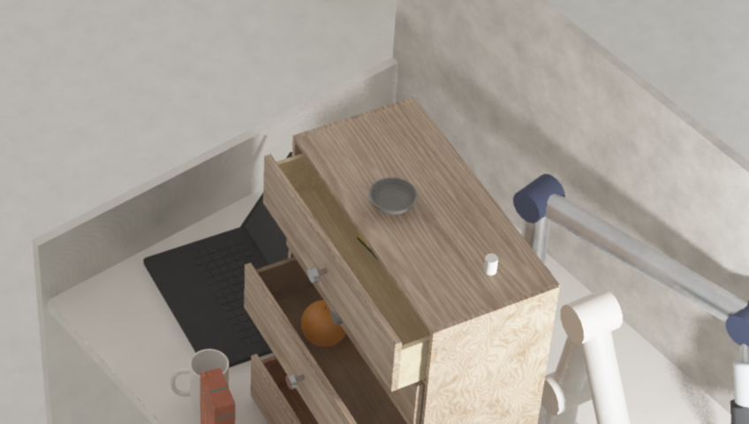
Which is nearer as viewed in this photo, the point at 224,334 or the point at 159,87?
the point at 224,334

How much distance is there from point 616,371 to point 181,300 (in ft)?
3.031

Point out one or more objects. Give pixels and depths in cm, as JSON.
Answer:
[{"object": "bowl", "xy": [393, 195], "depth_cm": 374.4}]

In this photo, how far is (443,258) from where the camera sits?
11.995 ft

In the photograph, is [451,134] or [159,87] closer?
[451,134]

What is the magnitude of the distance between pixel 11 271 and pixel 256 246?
134.5 centimetres

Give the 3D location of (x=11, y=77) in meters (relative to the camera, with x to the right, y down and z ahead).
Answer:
(-0.982, -0.364, 6.165)

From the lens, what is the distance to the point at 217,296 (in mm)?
4414

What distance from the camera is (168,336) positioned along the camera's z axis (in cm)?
435.4

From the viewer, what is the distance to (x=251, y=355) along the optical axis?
4315 mm

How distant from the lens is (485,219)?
3.722 m

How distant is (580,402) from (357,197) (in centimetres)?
64.2

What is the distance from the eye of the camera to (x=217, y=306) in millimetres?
4398

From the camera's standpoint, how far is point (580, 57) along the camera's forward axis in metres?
4.176

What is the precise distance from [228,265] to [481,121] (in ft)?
1.901

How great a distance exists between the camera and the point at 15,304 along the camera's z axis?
559.4 cm

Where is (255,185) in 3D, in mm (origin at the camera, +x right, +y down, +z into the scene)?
(-241, -55, 4624)

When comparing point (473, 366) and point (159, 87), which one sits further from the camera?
point (159, 87)
